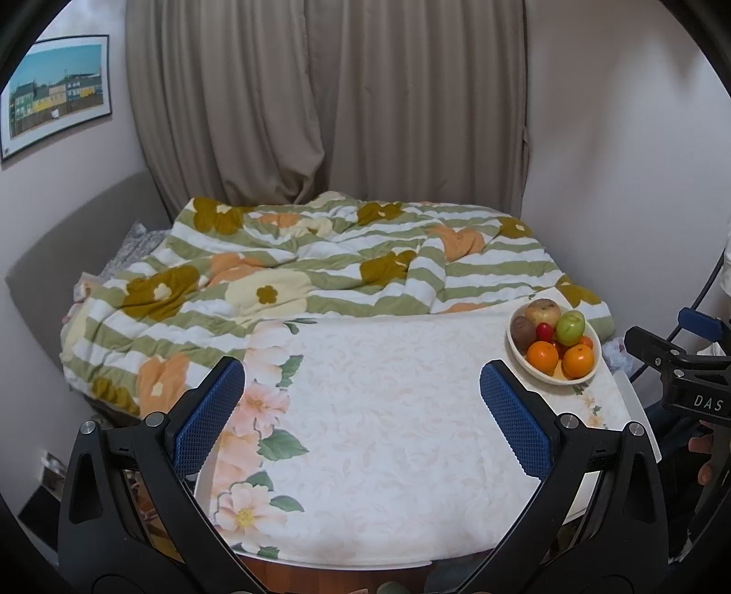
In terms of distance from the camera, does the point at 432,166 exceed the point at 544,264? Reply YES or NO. YES
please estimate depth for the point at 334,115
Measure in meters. ~1.23 m
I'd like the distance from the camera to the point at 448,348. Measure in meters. ~0.45 m
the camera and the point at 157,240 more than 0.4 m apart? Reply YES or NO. YES
